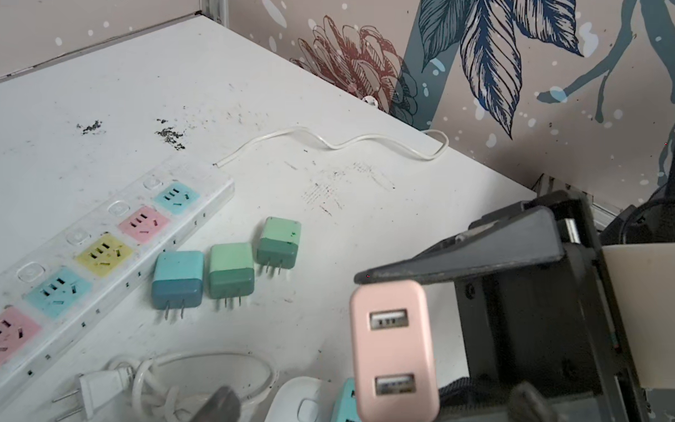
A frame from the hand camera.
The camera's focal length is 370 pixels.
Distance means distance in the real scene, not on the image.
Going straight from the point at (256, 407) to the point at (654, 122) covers 61.5 cm.
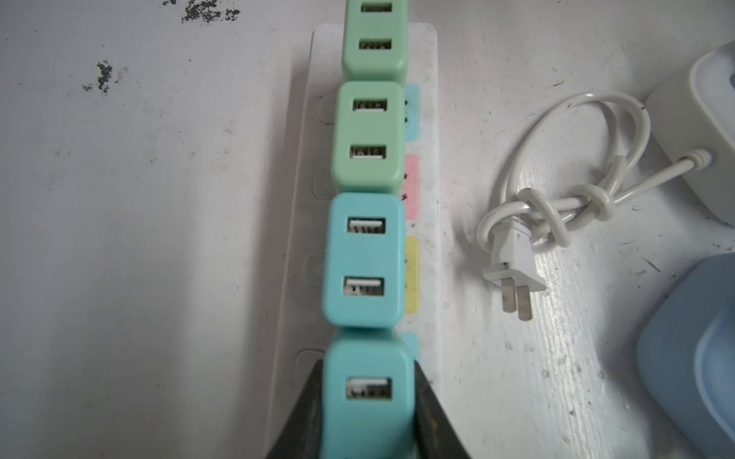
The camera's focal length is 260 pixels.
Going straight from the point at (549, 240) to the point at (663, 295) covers 6.5 cm.
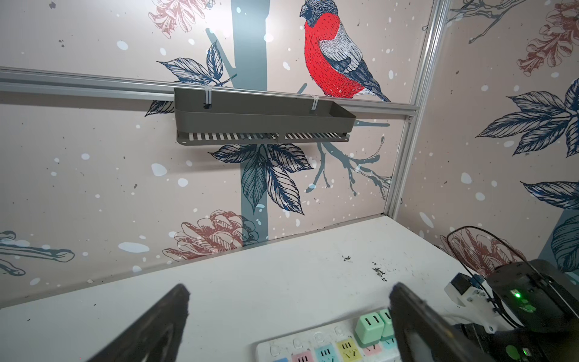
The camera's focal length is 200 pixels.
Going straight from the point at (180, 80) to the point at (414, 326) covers 55.3 cm.
